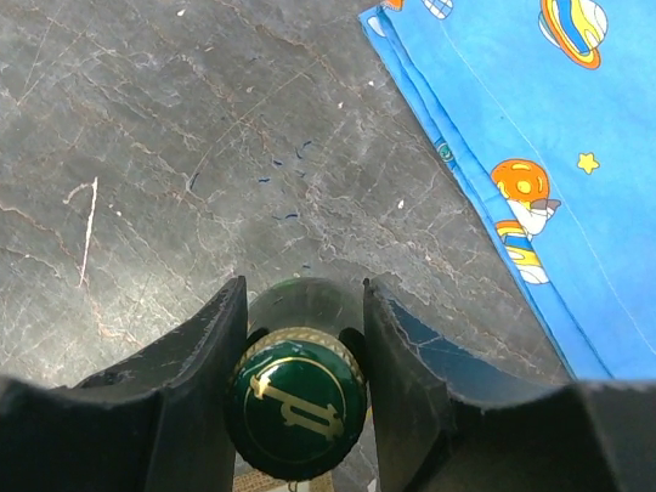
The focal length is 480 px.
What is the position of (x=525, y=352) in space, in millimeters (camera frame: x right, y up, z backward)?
(111, -60, -270)

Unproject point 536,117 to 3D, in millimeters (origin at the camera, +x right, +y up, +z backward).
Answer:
(123, 76, -282)

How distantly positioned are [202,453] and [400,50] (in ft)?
0.89

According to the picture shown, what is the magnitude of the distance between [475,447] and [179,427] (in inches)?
1.52

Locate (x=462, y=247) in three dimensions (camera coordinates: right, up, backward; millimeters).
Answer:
(78, -1, -280)

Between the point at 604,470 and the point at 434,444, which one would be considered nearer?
the point at 604,470

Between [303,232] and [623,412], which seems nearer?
[623,412]

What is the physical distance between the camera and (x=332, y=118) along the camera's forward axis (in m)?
0.29

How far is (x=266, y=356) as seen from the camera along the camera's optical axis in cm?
8.8

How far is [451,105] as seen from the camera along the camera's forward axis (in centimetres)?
28.4

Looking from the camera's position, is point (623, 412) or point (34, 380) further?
point (34, 380)

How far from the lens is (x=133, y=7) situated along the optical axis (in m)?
0.30

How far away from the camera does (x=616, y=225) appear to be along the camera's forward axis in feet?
0.90

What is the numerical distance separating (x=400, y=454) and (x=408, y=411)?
13 mm

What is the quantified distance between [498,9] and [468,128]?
0.08 metres

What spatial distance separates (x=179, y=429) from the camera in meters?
0.07

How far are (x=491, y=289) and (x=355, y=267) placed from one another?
0.260 ft

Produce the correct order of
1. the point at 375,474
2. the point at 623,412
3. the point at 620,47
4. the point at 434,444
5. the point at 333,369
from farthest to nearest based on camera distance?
the point at 620,47, the point at 375,474, the point at 333,369, the point at 434,444, the point at 623,412

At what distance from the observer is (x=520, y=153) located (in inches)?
10.93

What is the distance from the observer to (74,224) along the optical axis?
0.921ft

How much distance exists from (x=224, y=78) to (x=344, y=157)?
0.304 ft

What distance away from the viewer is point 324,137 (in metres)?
0.29

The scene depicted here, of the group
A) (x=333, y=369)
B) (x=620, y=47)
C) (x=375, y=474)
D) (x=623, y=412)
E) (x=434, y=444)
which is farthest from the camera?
(x=620, y=47)
